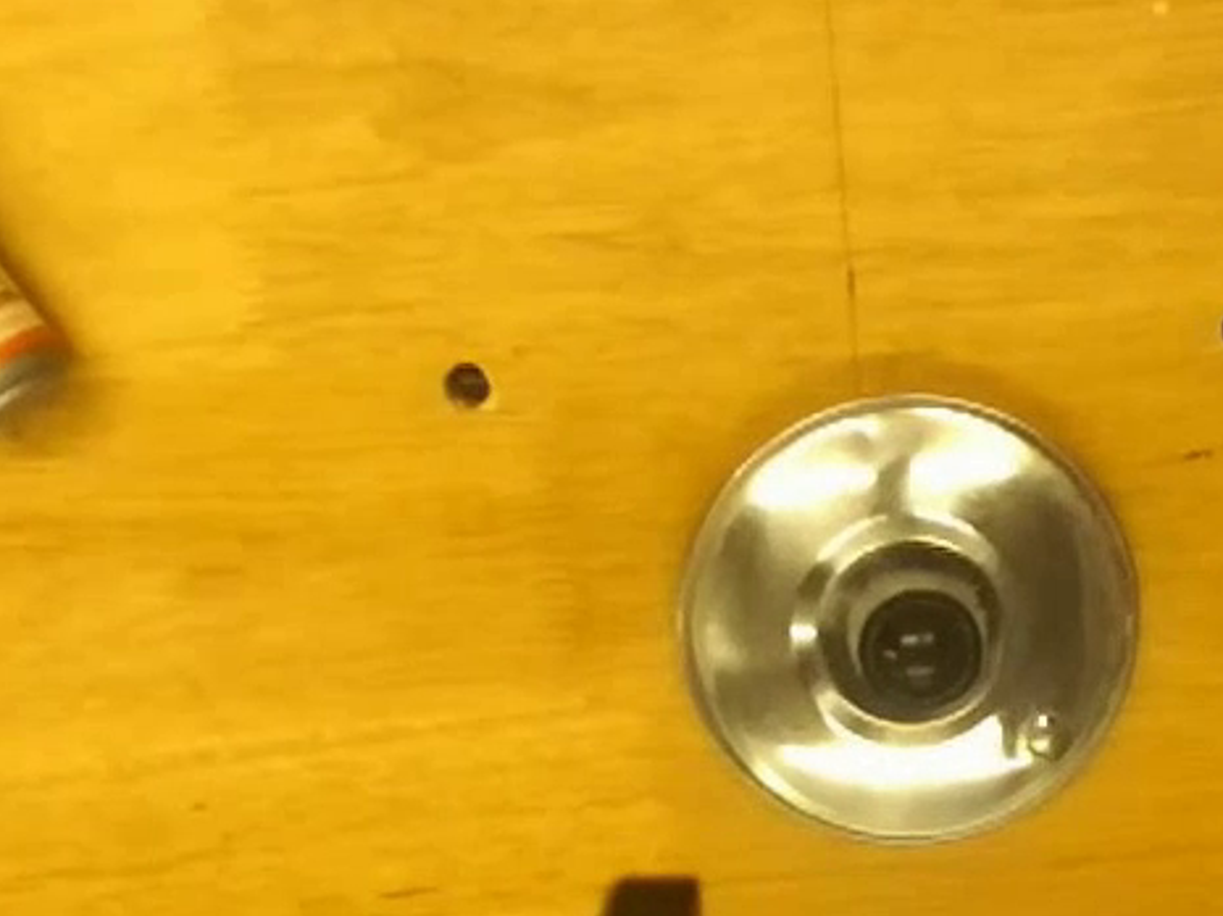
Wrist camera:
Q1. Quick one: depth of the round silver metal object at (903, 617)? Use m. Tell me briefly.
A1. It's about 0.386 m away.

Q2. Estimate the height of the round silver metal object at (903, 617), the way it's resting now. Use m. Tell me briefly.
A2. I'd say 0.024 m.

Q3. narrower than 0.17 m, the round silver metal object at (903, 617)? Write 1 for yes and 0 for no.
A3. 1

